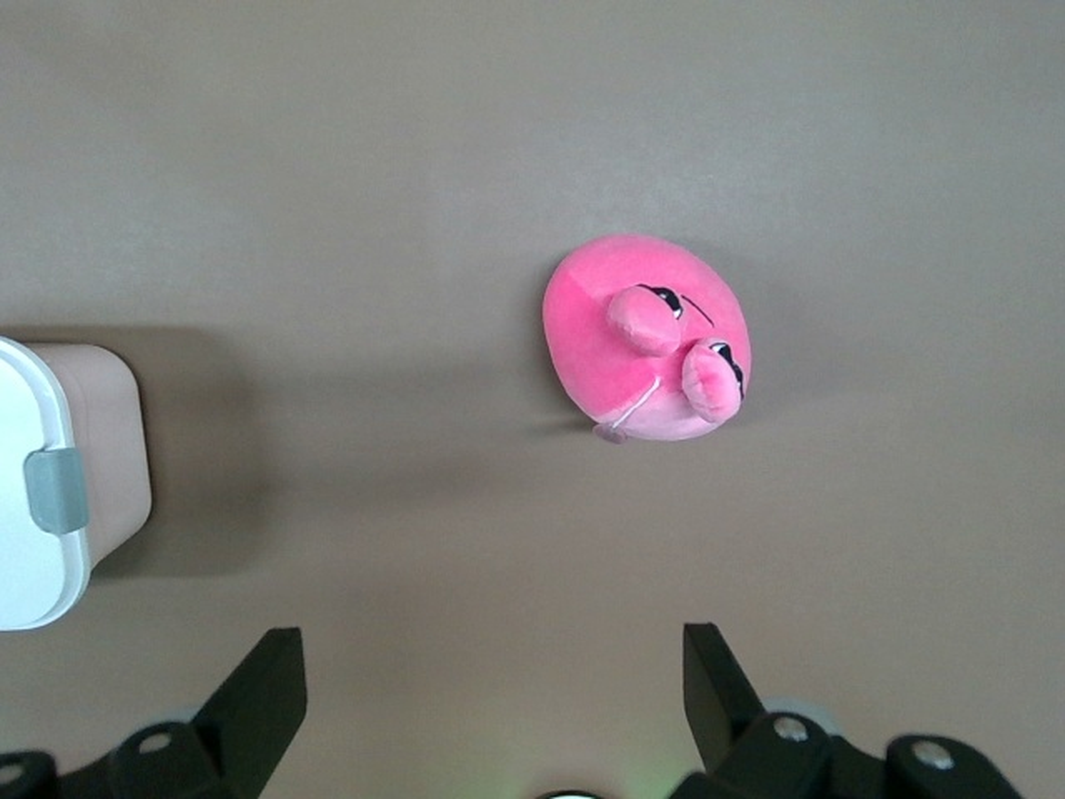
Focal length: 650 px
From the camera's angle, does the toy at (644, 328) head right if it's pushed away from the lid at (45, 565)?
A: no
B: yes
B: yes
Is there more horizontal room between the lid at (45, 565) and the right edge of the photo than between it and the left edge?
A: yes
B: no
A: yes
